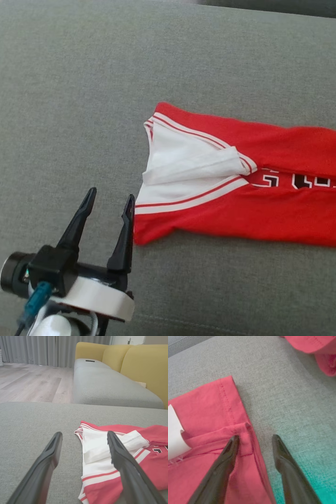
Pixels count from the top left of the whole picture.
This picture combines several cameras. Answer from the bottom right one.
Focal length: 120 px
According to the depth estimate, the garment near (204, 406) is 12 cm from the camera.
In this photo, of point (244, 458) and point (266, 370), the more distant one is point (266, 370).
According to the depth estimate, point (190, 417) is 12 cm from the camera.
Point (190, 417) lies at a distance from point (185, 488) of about 6 cm.
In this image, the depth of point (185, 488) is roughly 9 cm.
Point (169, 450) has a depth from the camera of 10 cm.
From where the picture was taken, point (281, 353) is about 15 cm away.
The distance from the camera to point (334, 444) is 9 cm.
